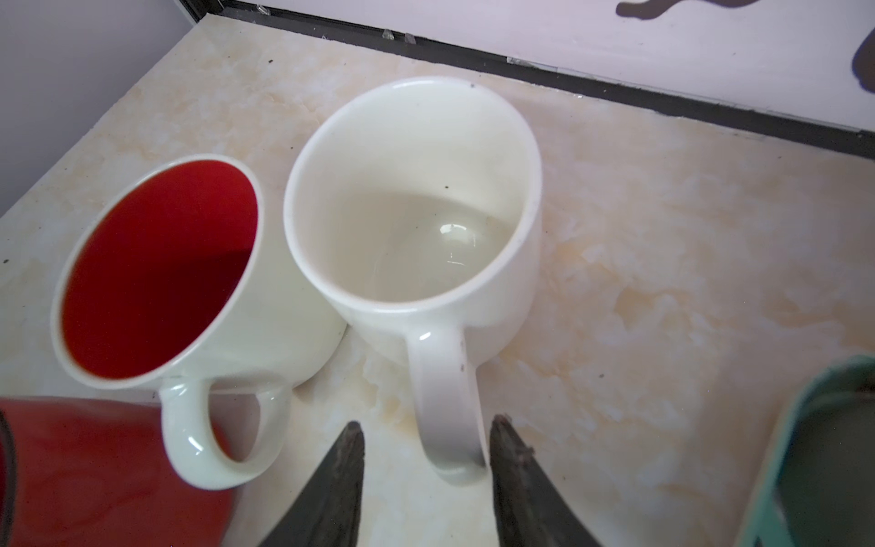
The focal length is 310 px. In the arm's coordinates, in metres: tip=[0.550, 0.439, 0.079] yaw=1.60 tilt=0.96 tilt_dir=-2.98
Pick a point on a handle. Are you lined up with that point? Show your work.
Handle: pixel (202, 464)
Spot straight below the gripper: (428, 438)
Gap right in the picture ≈ -0.076 m
Gap up in the picture ≈ -0.008 m
Picture right, in the arm's axes = (cos(yaw), sin(yaw)) = (cos(1.60), sin(1.60)) = (-0.029, 1.000)
Picture up, in the arm's axes = (-sin(yaw), cos(yaw)) = (-1.000, -0.029)
Move = gap right × picture right + gap up × picture up = -0.076 × (-0.029, 1.000) + (-0.008) × (-1.000, -0.029) = (0.010, -0.076) m
Goal = tip + move = (0.550, 0.439) + (0.010, -0.076) = (0.560, 0.363) m
Length of the move = √(0.010² + (-0.076)²) = 0.077 m
Lined up (within 0.02 m)? 0.077 ≥ 0.02, so no
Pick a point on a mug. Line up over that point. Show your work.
Mug: pixel (256, 338)
Spot straight below the gripper: (428, 438)
Gap right in the picture ≈ -0.062 m
Gap up in the picture ≈ 0.029 m
Picture right, in the arm's axes = (cos(yaw), sin(yaw)) = (cos(1.60), sin(1.60)) = (-0.029, 1.000)
Picture up, in the arm's axes = (-sin(yaw), cos(yaw)) = (-1.000, -0.029)
Move = gap right × picture right + gap up × picture up = -0.062 × (-0.029, 1.000) + 0.029 × (-1.000, -0.029) = (-0.027, -0.063) m
Goal = tip + move = (0.550, 0.439) + (-0.027, -0.063) = (0.523, 0.376) m
Length of the move = √((-0.027)² + (-0.063)²) = 0.069 m
Lined up already (within 0.02 m)? 0.069 ≥ 0.02, so no
